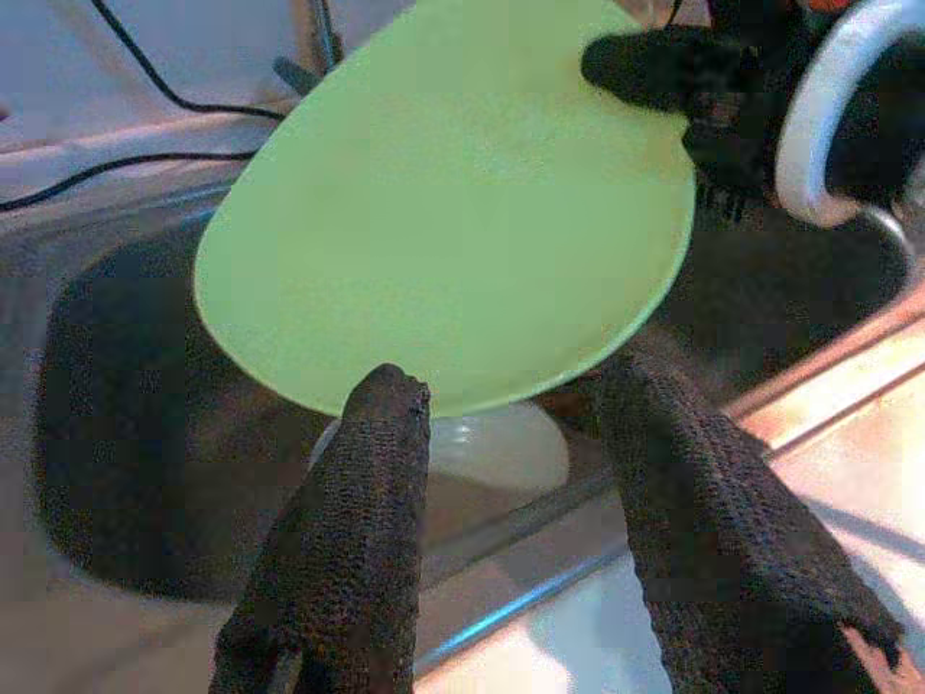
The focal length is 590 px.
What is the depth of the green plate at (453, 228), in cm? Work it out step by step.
Physical size ≈ 17.7 cm
Edge pixels: (274, 388), (604, 94)
Size in the image = √((604 − 274)² + (388 − 94)²) = 442 px
Depth = focal length × physical size / size in the image = 590 × 17.7 / 442 = 23.6 cm
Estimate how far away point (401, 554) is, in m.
0.07
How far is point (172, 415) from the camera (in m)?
0.40
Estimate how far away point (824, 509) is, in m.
0.20
